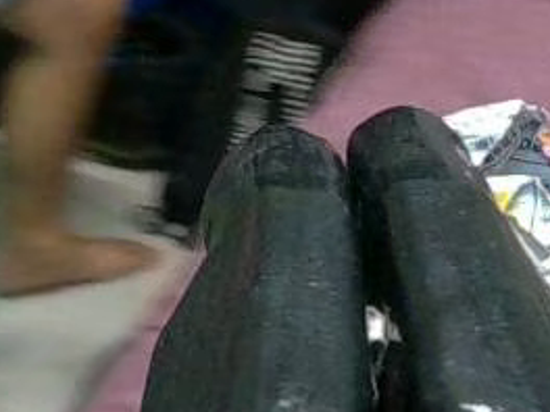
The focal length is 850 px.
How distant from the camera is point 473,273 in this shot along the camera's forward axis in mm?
67

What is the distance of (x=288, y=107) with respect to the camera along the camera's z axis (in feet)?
3.870

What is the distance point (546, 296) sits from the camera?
0.215ft

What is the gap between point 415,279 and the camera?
6.7 cm

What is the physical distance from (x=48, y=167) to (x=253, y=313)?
39.69 inches

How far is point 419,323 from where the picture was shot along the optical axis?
6.4 centimetres

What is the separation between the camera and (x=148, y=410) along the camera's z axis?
64mm

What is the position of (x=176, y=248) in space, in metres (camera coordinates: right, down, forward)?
(-0.141, 0.059, 1.237)

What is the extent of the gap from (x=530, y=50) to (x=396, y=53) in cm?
14.2

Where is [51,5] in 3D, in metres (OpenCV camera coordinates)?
(-0.250, -0.224, 0.923)

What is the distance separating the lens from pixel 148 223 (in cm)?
126.1

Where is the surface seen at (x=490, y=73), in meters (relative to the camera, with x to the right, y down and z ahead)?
(0.223, -0.136, 0.858)

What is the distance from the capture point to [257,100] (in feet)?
3.896

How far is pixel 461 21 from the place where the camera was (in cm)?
93.6

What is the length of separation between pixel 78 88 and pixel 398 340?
3.160 feet

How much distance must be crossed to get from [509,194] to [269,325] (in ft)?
0.211
